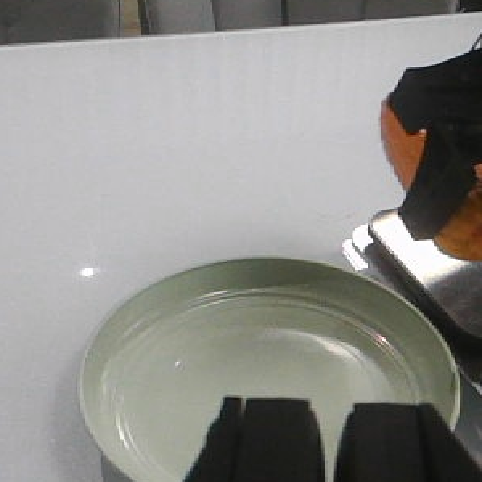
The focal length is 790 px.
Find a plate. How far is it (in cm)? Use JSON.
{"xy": [241, 326], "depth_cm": 46.9}
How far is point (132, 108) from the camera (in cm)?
72.5
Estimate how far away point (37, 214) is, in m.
0.569
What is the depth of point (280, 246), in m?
0.560
